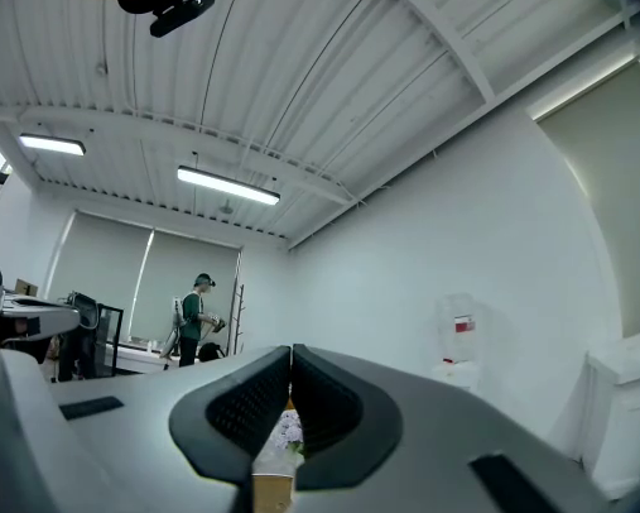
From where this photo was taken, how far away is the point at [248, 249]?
Its depth is about 364 centimeters.
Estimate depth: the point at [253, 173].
Estimated at 225 centimeters.
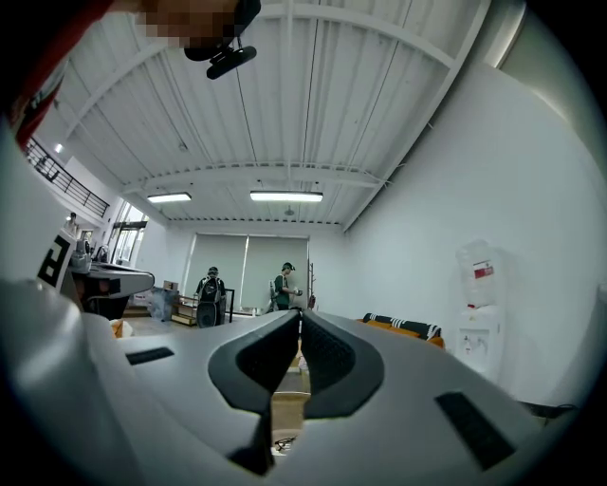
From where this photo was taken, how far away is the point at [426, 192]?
Its depth is about 134 centimeters.
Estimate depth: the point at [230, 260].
Estimated at 390 centimeters.
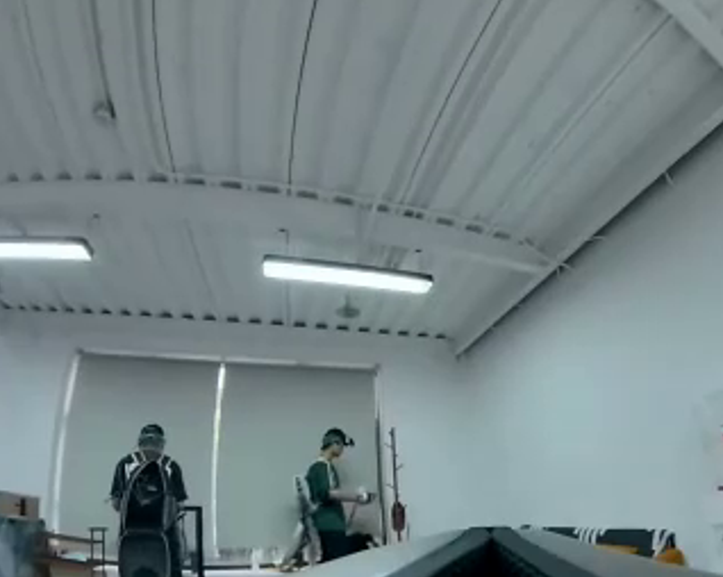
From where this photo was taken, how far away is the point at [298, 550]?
Its depth is about 276 centimeters.
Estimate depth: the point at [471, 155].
Estimated at 207 centimeters.
